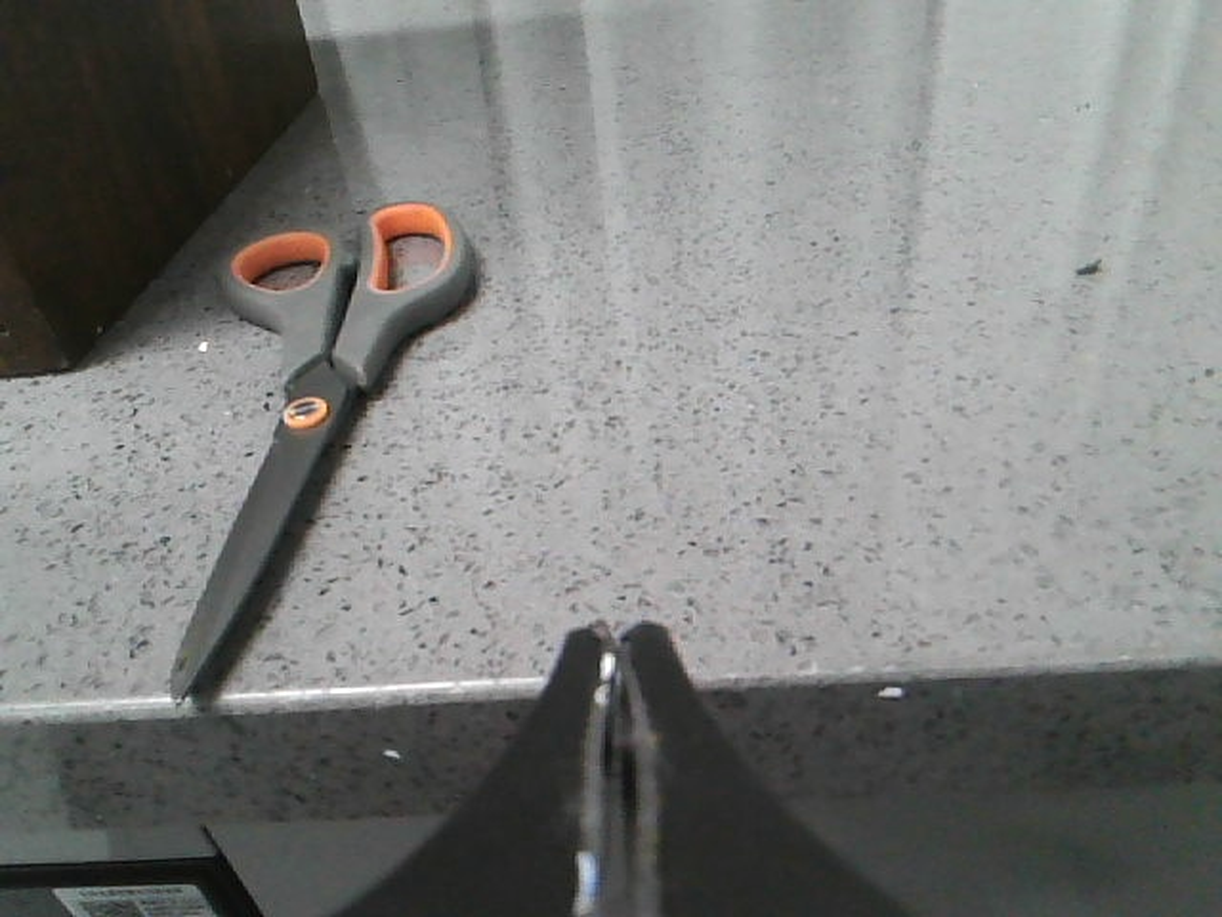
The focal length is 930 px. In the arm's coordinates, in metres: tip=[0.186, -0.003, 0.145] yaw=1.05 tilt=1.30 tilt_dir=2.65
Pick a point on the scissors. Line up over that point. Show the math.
Scissors: pixel (308, 392)
Going straight down, the gripper lands at: (656, 866)
Gap right in the picture ~ -0.081 m
Gap up in the picture ~ 0.124 m
Picture right, in the arm's axes = (cos(yaw), sin(yaw)) = (cos(1.05), sin(1.05)) = (0.498, 0.867)
Picture up, in the arm's axes = (-sin(yaw), cos(yaw)) = (-0.867, 0.498)
Move = gap right * picture right + gap up * picture up = -0.081 * (0.498, 0.867) + 0.124 * (-0.867, 0.498) = (-0.148, -0.008) m
Goal = tip + move = (0.186, -0.003) + (-0.148, -0.008) = (0.038, -0.011) m
Distance to move = sqrt((-0.148)**2 + (-0.008)**2) = 0.148 m
Lined up to begin with (within 0.02 m)? 0.148 >= 0.02, so no
